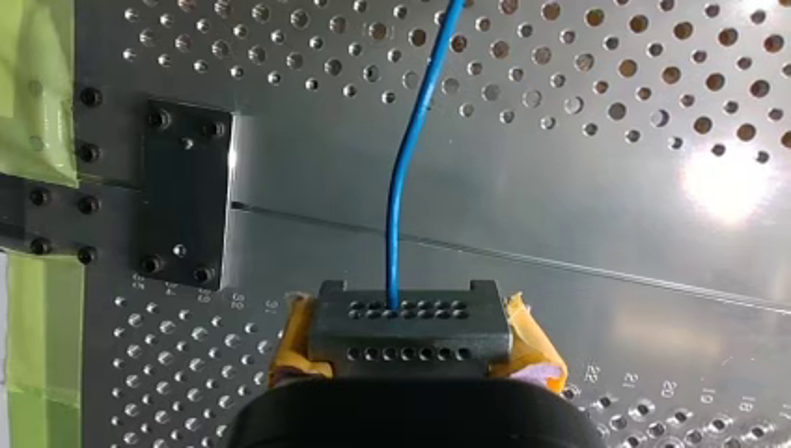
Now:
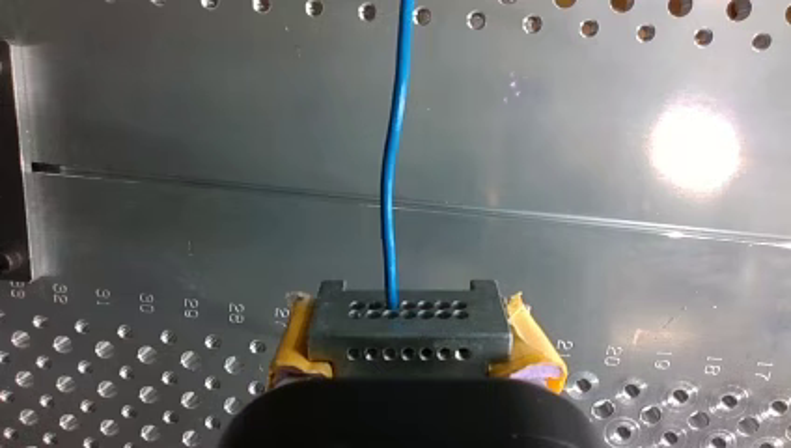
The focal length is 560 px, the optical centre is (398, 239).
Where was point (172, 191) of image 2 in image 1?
[337, 233]
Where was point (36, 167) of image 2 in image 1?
[235, 205]
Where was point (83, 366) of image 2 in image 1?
[245, 359]
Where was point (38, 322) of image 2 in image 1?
[215, 321]
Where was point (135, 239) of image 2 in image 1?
[302, 266]
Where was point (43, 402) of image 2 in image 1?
[208, 384]
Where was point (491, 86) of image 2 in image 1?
[593, 179]
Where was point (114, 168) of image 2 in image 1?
[295, 212]
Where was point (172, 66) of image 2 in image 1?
[352, 142]
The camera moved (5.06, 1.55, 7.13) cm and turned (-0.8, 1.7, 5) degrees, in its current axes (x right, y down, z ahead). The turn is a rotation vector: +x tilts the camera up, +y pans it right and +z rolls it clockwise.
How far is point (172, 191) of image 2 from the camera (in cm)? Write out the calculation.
Same point in image 1: (337, 233)
Lens distortion: small
Without the rotation = (337, 233) rotated by (0.8, -1.7, -5) degrees = (320, 231)
Disparity in x = 320 - 172 = 148 px
Pixels from centre = 320 - 398 = -78 px
Depth = (focal length * move right - pixels from centre * move ahead) / disparity = (560 * 5.06 - (-78) * 7.13) / 148 = (2833.6 - (-556.14)) / 148 = 3389.74 / 148 = 22.9 cm
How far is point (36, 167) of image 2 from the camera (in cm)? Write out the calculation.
Same point in image 1: (235, 205)
Lens distortion: small
Without the rotation = (235, 205) rotated by (0.8, -1.7, -5) degrees = (214, 212)
Disparity in x = 214 - 36 = 178 px
Pixels from centre = 214 - 398 = -184 px
Depth = (focal length * move right - pixels from centre * move ahead) / disparity = (560 * 5.06 - (-184) * 7.13) / 178 = (2833.6 - (-1311.92)) / 178 = 4145.52 / 178 = 23.3 cm
